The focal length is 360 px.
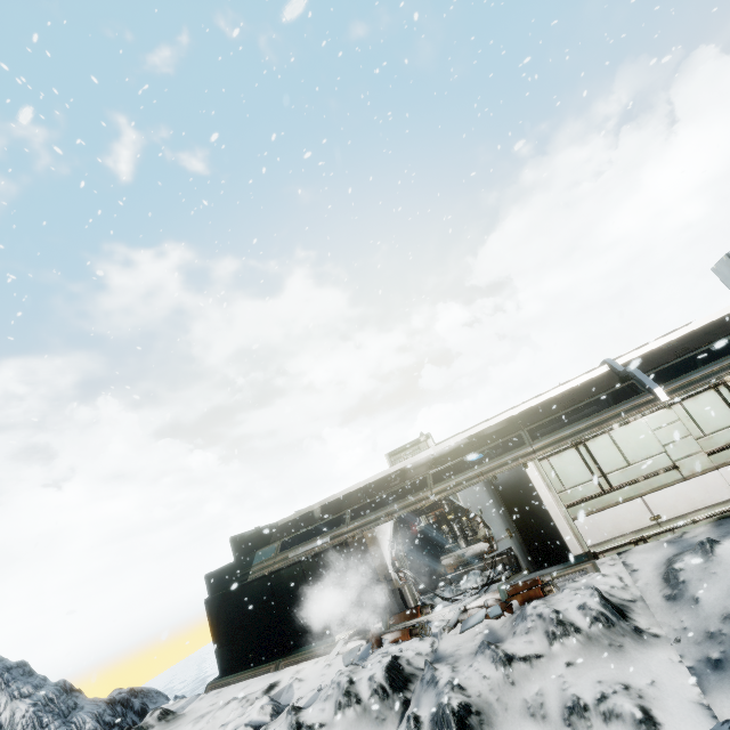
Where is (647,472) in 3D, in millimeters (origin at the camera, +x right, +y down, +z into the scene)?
(7487, 2859, 9680)

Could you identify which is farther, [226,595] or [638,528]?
[226,595]

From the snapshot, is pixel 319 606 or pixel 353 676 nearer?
pixel 353 676

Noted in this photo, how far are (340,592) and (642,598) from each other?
889 centimetres

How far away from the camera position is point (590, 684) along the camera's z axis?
6094mm

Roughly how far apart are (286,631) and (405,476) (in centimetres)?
705

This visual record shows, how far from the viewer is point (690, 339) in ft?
38.8

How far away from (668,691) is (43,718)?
17.7 meters

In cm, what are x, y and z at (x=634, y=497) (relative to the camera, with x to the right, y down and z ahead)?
(717, 353, 970)

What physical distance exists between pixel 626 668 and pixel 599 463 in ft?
16.6

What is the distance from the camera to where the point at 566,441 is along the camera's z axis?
1087 centimetres

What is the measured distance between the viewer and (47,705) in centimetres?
1239

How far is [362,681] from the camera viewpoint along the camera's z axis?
8.39 m

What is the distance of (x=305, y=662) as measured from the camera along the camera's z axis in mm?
11992

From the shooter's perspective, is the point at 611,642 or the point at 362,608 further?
the point at 362,608

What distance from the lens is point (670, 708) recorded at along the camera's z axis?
5.40 meters

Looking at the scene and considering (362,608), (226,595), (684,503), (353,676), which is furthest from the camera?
(226,595)

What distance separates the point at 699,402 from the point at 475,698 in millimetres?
8866

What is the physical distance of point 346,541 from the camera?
519 inches

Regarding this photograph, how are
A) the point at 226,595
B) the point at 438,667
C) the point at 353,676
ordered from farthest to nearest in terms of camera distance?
the point at 226,595, the point at 353,676, the point at 438,667

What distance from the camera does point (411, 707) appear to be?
7.64m

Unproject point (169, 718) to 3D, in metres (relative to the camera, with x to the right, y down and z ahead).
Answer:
(-6.39, 11.54, 11.93)

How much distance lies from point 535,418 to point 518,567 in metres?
4.98
